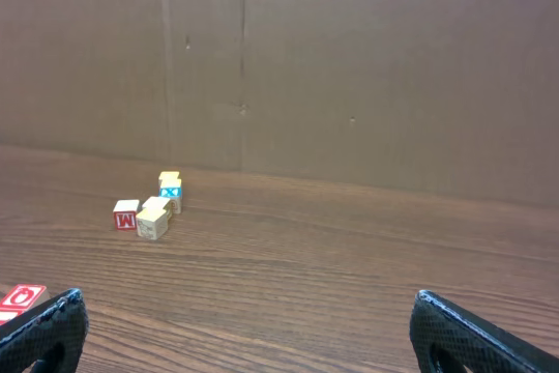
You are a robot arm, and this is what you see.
State the distance between the gripper fingertips and the red-lettered block at pixel x=126, y=208. [mm] A rough figure will do. Around 394 millimetres
I need to know whether the pale block at pixel x=151, y=218 is less than 600 millimetres from the hand's fingertips. Yes or no? Yes
Estimate the distance from the fingertips to the red-bordered block at pixel x=23, y=295. [mm] A rough figure will do. Around 302 millimetres
